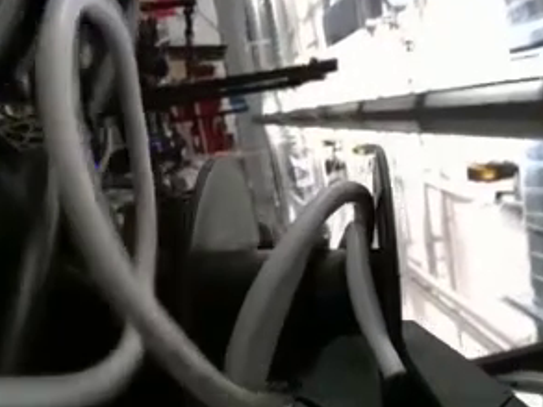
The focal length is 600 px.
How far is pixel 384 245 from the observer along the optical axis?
0.111 metres

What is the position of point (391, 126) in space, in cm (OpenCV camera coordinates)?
(66.6, -41.9, 328.6)

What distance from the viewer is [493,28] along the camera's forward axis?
307.6 centimetres

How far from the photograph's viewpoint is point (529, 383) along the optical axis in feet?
2.161

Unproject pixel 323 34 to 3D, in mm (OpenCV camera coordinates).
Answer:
(449, -1424, 5143)

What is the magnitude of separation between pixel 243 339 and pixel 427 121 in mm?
2818

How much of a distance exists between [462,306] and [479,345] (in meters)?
0.279

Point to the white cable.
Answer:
[125,258]

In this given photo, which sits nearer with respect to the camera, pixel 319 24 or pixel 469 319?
pixel 469 319

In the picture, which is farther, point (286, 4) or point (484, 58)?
point (286, 4)

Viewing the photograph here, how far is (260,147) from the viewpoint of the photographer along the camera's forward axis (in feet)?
18.338

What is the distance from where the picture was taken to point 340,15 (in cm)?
504.7

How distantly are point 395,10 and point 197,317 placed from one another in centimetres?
440.2

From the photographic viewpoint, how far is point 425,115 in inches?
109.69

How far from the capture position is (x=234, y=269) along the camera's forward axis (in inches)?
4.92

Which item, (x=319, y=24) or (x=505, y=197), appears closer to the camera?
(x=505, y=197)

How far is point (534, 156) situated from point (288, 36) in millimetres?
3140

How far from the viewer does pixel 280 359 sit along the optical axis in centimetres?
11.6
